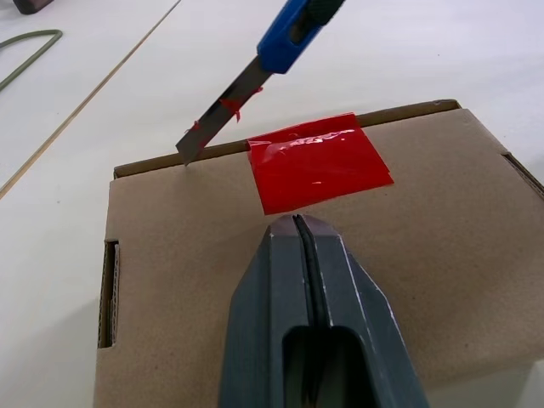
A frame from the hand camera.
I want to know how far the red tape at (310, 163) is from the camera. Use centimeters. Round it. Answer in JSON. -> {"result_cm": 12}
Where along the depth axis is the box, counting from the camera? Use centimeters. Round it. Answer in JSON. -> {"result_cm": 10}
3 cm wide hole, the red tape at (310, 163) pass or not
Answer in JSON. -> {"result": false}
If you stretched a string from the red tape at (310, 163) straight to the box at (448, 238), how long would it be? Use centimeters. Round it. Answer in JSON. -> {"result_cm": 5}
